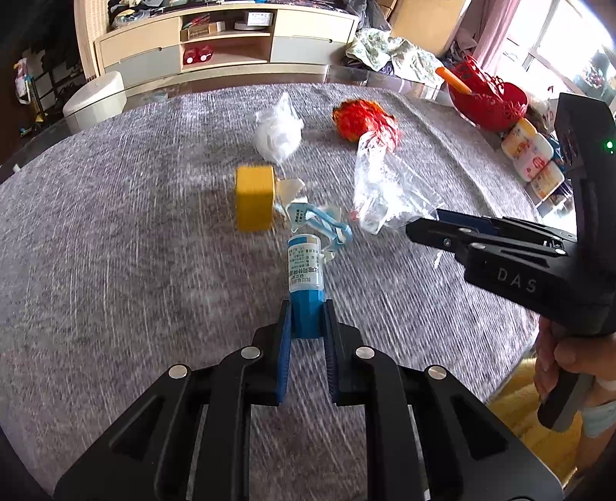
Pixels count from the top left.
How far does the crumpled white plastic bag at pixel (279, 133) lie from the point of view of this shot? Reply in plain English. Answer: Roughly 156mm from the viewpoint.
How far does the yellow box at pixel (255, 199) lie from the point of view of this shot? Reply in plain English. Answer: Roughly 120mm from the viewpoint.
How far does the red basket at pixel (487, 100) lie from the point of view of this shot? Reply in plain English. Answer: Roughly 304mm from the viewpoint.
How far does the small bottle at pixel (305, 270) lie from the point of view of this shot? Reply in plain English. Answer: Roughly 121mm from the viewpoint.
How far does the spot at pixel (469, 94) lie from the point of view of this shot? Reply in plain English. Answer: Roughly 325mm from the viewpoint.
How far does the spot at pixel (164, 145) lie from the point of view of this shot? Reply in plain English. Answer: Roughly 172mm from the viewpoint.
What's the z-distance of the spot at pixel (341, 319) from the camera? Reply in plain English. Answer: Maybe 132mm.
depth check: the spot at pixel (468, 307) beyond the spot at pixel (157, 136)? Answer: no
